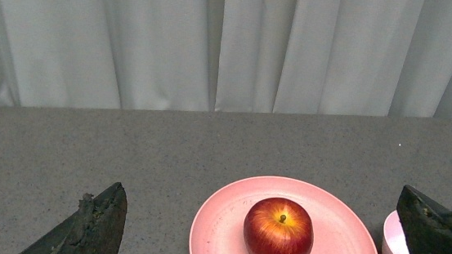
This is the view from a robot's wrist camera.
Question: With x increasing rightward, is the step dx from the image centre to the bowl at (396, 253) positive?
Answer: yes

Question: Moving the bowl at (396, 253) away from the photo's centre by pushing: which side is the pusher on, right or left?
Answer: left

